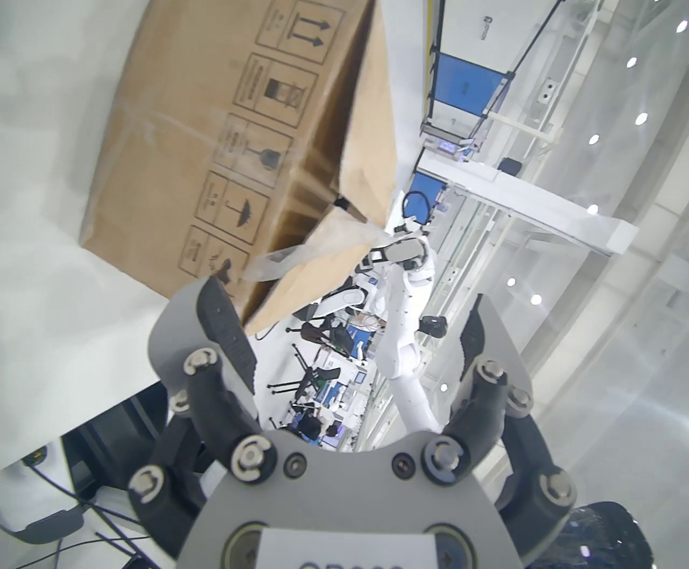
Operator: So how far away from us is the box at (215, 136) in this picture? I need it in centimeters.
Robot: 16 cm
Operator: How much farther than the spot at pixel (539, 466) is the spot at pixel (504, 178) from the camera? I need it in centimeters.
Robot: 510 cm
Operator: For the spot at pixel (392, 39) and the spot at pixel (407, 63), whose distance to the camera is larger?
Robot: the spot at pixel (407, 63)
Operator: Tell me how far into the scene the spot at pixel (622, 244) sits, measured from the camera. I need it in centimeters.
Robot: 405 cm
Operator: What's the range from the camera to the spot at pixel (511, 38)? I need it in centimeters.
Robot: 246 cm
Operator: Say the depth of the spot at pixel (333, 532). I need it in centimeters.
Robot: 5 cm
